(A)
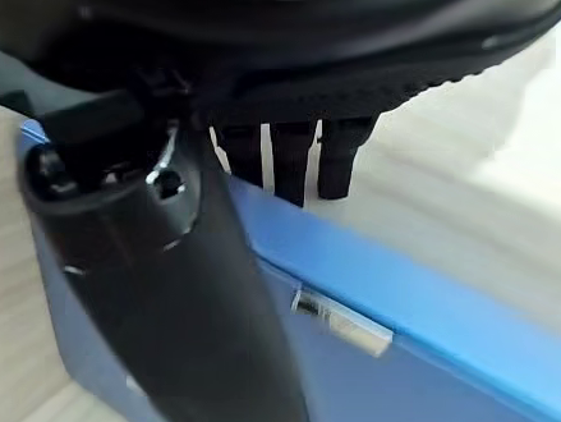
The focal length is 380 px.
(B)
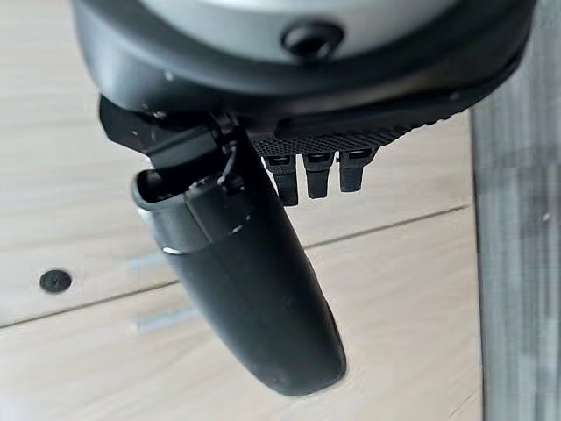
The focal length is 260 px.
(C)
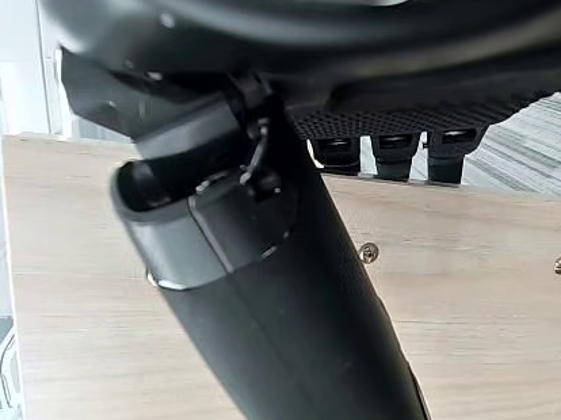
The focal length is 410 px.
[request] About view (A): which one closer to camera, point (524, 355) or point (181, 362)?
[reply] point (181, 362)
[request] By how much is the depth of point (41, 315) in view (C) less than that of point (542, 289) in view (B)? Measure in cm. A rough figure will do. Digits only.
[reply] 41
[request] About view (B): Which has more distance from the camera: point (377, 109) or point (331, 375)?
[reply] point (331, 375)
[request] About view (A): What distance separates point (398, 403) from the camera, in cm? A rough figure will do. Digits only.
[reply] 12
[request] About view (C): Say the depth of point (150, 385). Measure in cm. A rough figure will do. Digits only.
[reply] 15
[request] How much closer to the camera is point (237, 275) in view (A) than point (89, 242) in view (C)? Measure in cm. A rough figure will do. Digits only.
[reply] 7
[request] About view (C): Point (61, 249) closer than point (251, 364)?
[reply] Nope.
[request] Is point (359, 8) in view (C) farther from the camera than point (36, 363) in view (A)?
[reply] Nope.
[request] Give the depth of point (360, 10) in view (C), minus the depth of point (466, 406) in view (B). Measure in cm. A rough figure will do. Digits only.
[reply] -54
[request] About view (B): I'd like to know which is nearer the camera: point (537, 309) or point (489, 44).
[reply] point (489, 44)
